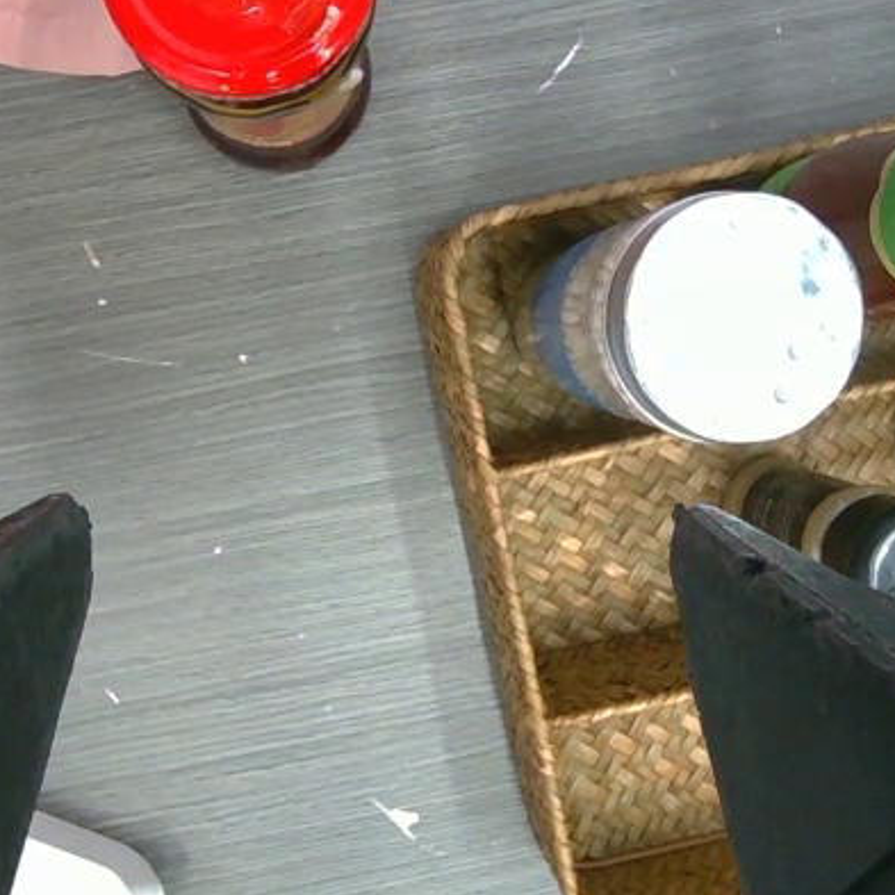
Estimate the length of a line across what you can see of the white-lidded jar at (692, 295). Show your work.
Physical size: about 5.4 cm
Endpoints: (692, 199), (692, 438)
Size in pixels = 438 - 199 = 239 px
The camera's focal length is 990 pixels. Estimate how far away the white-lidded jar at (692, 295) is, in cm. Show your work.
Depth = focal length * physical size / size in pixels = 990 * 5.4 / 239 = 22.4 cm
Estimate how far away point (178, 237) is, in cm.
36.4
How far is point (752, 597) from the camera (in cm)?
11.4
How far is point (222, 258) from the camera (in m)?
0.365
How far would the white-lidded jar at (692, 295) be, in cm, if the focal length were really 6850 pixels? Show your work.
Depth = focal length * physical size / size in pixels = 6850 * 5.4 / 239 = 154.8 cm
